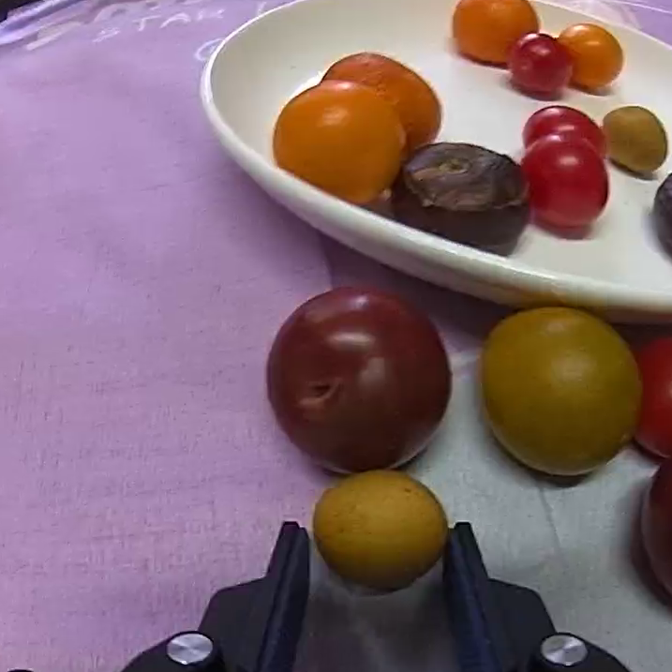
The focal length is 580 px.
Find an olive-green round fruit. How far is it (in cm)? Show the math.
Position in the image: (561, 389)
Edge pixels: (560, 306), (560, 477)
Apparent size = 477 − 306 = 171 px
Real size ≈ 3.8 cm
Distance from the camera = focal length × real size / apparent size = 580 × 3.8 / 171 = 12.9 cm
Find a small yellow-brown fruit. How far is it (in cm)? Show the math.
Position in the image: (380, 541)
Edge pixels: (316, 549), (445, 512)
Apparent size = √((445 − 316)² + (549 − 512)²) = 134 px
Real size ≈ 2.7 cm
Distance from the camera = focal length × real size / apparent size = 580 × 2.7 / 134 = 11.7 cm
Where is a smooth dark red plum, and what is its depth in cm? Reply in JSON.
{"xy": [360, 377], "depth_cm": 11.5}
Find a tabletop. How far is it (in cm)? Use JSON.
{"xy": [8, 365], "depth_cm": 15.1}
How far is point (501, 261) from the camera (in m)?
0.124
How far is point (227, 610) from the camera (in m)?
0.093
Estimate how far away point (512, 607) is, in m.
0.092
